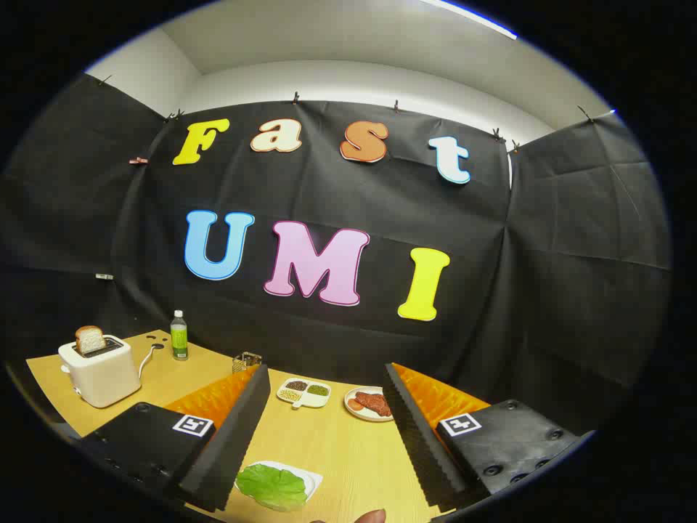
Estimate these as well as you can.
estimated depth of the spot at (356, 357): 82 cm
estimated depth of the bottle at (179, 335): 64 cm
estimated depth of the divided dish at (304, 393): 61 cm
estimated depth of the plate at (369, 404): 58 cm
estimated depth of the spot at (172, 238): 85 cm
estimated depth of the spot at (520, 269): 77 cm
